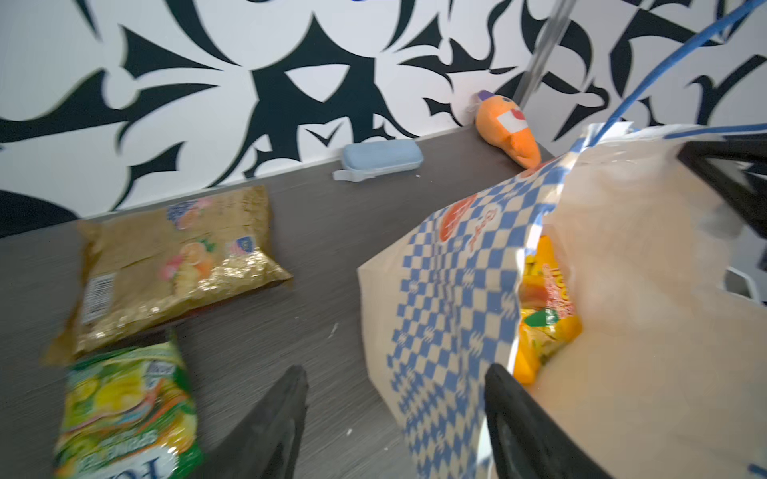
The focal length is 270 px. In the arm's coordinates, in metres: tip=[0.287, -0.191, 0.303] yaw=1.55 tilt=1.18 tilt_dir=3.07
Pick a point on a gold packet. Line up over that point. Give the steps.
Gold packet: pixel (179, 256)
Spot straight below the gripper: (362, 447)
Gap right in the image ~ -0.257 m
Gap up in the image ~ 0.183 m
Image right, in the arm's axes = (cos(yaw), sin(yaw)) = (cos(1.55), sin(1.55)) = (0.021, 1.000)
Image up, in the arm's axes = (-sin(yaw), cos(yaw)) = (-1.000, 0.021)
Move = gap right * image right + gap up * image up = -0.257 * (0.021, 1.000) + 0.183 * (-1.000, 0.021) = (-0.188, -0.253) m
Goal = tip + move = (0.287, -0.191) + (-0.188, -0.253) = (0.099, -0.444) m
Distance to move = sqrt((-0.188)**2 + (-0.253)**2) = 0.315 m
Already lined up (within 0.02 m)? 0.315 >= 0.02, so no
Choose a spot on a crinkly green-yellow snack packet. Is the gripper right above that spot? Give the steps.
Crinkly green-yellow snack packet: pixel (129, 423)
Spot straight below the gripper: (362, 447)
Gap right in the image ~ -0.239 m
Gap up in the image ~ 0.014 m
Image right, in the arm's axes = (cos(yaw), sin(yaw)) = (cos(1.55), sin(1.55)) = (0.021, 1.000)
Image up, in the arm's axes = (-sin(yaw), cos(yaw)) = (-1.000, 0.021)
Move = gap right * image right + gap up * image up = -0.239 * (0.021, 1.000) + 0.014 * (-1.000, 0.021) = (-0.019, -0.239) m
Goal = tip + move = (0.287, -0.191) + (-0.019, -0.239) = (0.268, -0.430) m
Distance to move = sqrt((-0.019)**2 + (-0.239)**2) = 0.240 m
Lined up (within 0.02 m)? 0.240 >= 0.02, so no
